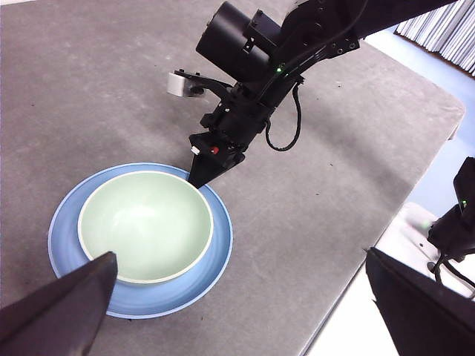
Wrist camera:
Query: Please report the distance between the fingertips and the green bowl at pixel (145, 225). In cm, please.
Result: 31.7
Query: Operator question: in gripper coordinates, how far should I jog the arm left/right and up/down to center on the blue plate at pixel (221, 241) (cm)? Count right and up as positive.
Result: [-2.7, -14.5]
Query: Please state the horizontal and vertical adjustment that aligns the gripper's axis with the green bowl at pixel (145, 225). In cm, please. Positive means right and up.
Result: [-12.1, -12.9]
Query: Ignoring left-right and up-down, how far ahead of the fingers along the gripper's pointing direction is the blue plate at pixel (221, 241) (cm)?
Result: 25.3
